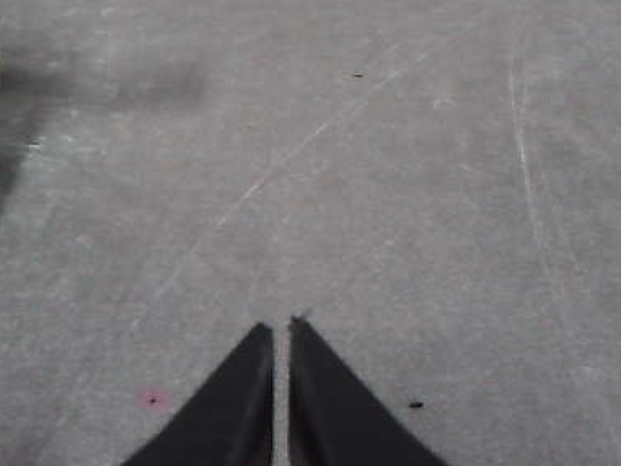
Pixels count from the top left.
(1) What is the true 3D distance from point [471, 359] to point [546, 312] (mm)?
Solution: 43
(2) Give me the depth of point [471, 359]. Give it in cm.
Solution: 28
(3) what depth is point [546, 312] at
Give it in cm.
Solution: 30
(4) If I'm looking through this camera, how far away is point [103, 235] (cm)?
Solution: 32
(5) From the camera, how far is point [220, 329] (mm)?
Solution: 279
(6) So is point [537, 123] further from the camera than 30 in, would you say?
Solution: No
